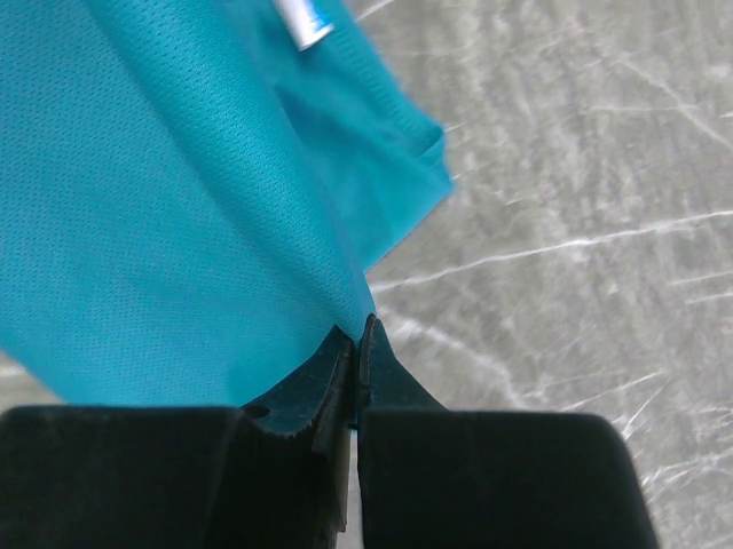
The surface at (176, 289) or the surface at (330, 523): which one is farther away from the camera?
The surface at (176, 289), I'd say.
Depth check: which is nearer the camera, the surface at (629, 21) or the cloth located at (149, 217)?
I'd say the cloth located at (149, 217).
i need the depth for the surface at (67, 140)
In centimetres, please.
About 14.0 cm.
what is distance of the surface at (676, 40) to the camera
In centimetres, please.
25.8 cm from the camera.
